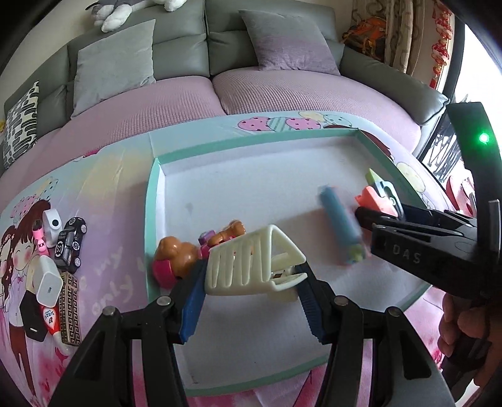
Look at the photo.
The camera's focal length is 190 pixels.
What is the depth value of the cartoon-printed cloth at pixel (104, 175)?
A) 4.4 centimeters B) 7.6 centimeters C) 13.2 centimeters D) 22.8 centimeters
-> D) 22.8 centimeters
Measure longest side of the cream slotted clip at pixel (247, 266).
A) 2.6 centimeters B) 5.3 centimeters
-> B) 5.3 centimeters
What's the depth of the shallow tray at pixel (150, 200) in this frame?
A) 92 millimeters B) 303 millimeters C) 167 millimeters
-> C) 167 millimeters
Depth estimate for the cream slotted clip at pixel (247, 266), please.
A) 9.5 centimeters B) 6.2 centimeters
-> A) 9.5 centimeters
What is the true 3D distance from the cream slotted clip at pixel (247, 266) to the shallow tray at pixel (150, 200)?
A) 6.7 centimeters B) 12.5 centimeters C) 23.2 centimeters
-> B) 12.5 centimeters
